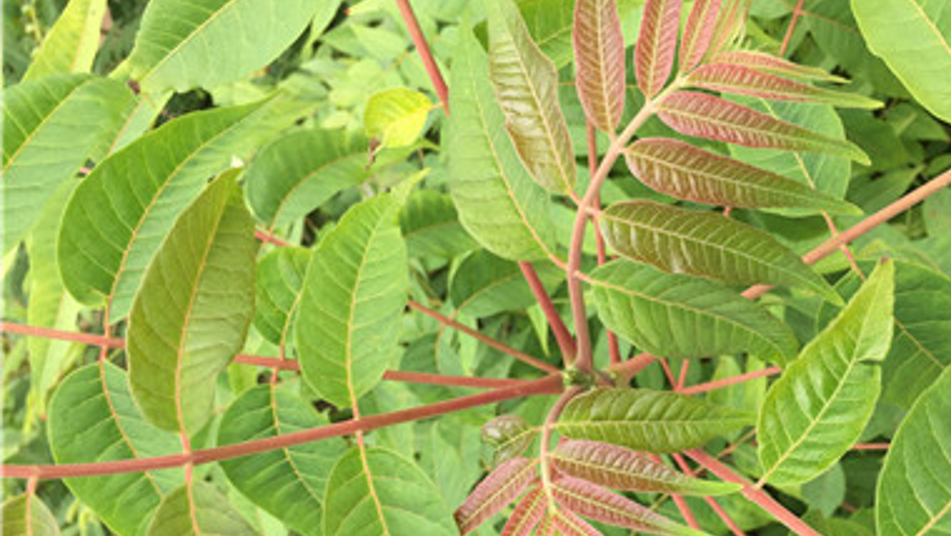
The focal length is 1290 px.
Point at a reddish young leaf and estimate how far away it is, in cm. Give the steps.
Position in the image: (719, 179)
Edge pixels: (626, 156), (857, 211)
Apparent span = √((857 - 626)² + (211 - 156)²) = 237 px
Real span ≈ 7.0 cm
Distance = focal length × real span / apparent span = 1290 × 7.0 / 237 = 38.1 cm
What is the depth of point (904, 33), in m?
0.395
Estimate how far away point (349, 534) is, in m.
0.391
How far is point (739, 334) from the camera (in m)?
0.404
